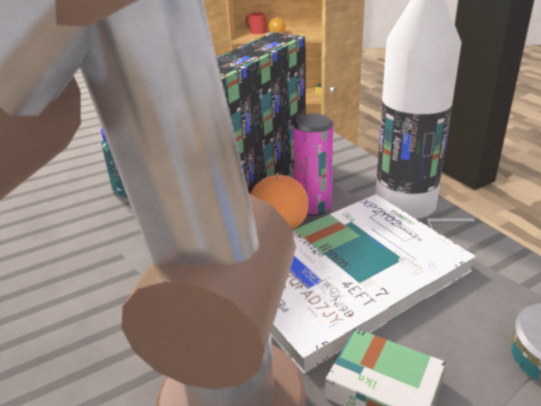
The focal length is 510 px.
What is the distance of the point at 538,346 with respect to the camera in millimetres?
455

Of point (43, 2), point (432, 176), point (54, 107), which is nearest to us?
point (43, 2)

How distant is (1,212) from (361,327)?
0.54 m

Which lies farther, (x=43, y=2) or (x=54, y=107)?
(x=54, y=107)

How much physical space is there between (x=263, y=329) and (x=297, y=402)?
13.7 cm

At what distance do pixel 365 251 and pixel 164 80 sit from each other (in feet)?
1.31

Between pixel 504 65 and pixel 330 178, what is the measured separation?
4.824ft

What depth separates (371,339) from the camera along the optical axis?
1.579ft

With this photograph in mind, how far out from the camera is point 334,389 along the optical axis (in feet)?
1.48

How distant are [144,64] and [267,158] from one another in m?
0.48

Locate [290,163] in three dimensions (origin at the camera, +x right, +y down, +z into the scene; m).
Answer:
(0.033, -0.063, 0.801)

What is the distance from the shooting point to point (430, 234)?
62.0cm

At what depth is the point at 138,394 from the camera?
1.576ft

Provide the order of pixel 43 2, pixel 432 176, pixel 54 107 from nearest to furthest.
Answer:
pixel 43 2
pixel 54 107
pixel 432 176

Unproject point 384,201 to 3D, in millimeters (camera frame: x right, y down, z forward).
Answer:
(156, -2, 687)

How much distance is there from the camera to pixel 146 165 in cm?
28.1

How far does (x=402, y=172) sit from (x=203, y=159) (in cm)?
42.6

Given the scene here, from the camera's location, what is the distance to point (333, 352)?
1.653 ft

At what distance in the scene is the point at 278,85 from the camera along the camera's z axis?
2.307 feet

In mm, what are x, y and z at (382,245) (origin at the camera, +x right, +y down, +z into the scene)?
(135, 51, 608)

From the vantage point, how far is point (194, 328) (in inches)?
12.66

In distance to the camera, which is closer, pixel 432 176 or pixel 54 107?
pixel 54 107
